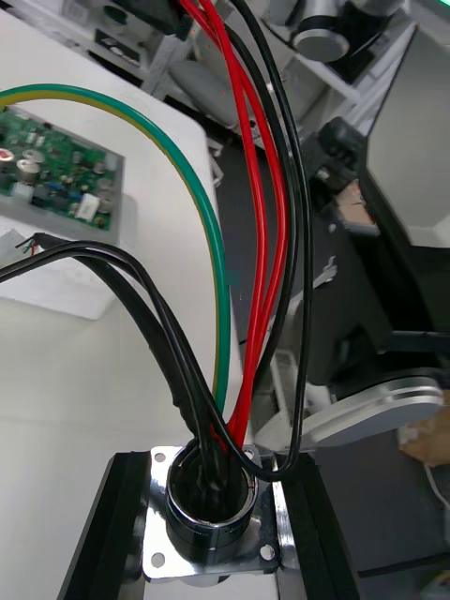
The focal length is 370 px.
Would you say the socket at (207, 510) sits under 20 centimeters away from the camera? yes
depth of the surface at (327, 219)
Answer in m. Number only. 3.224
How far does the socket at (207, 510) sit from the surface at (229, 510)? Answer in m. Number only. 0.005
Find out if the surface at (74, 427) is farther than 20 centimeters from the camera yes
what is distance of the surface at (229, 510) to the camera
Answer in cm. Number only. 9.1
